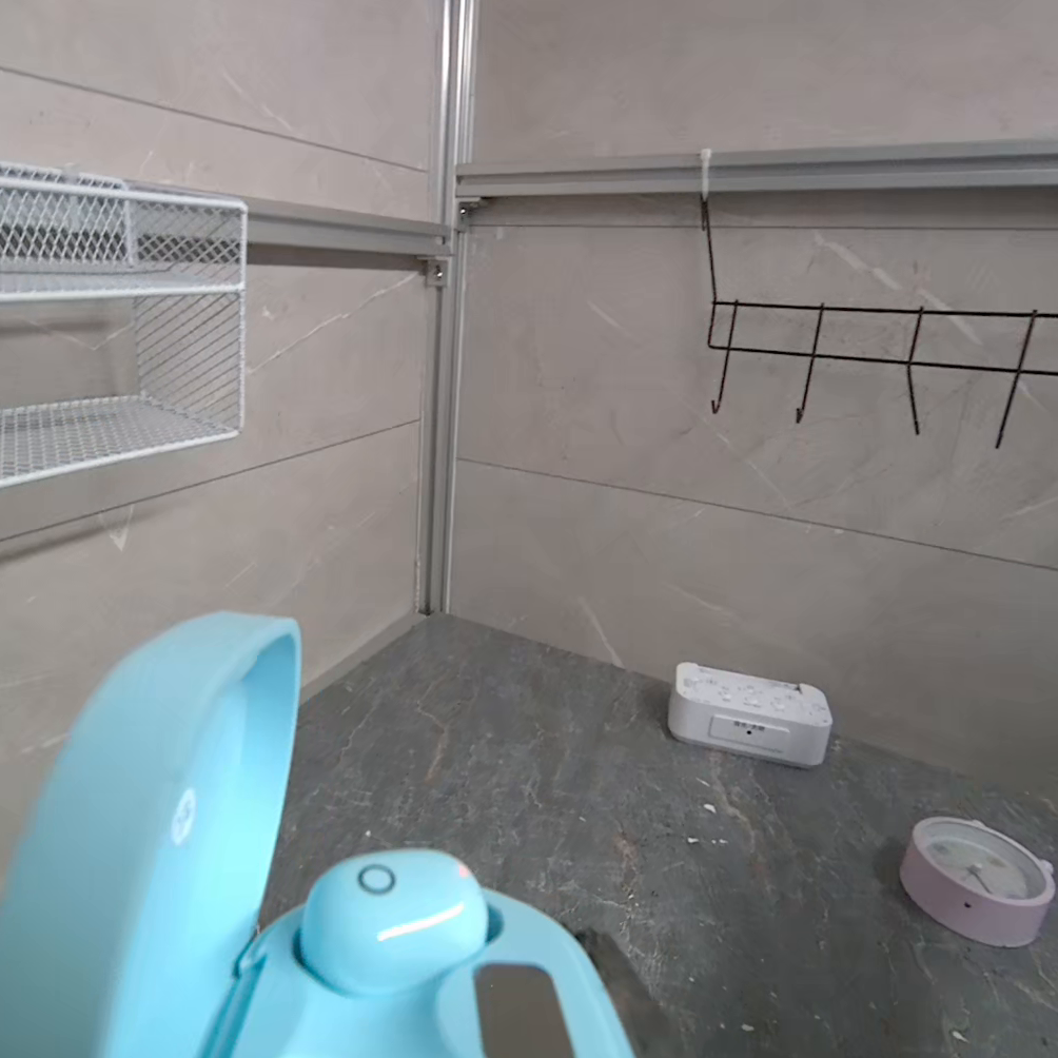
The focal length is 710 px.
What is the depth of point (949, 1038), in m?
0.425
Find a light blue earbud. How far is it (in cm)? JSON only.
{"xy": [394, 922], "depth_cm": 7.9}
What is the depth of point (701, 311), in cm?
72.3
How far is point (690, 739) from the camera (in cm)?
68.7
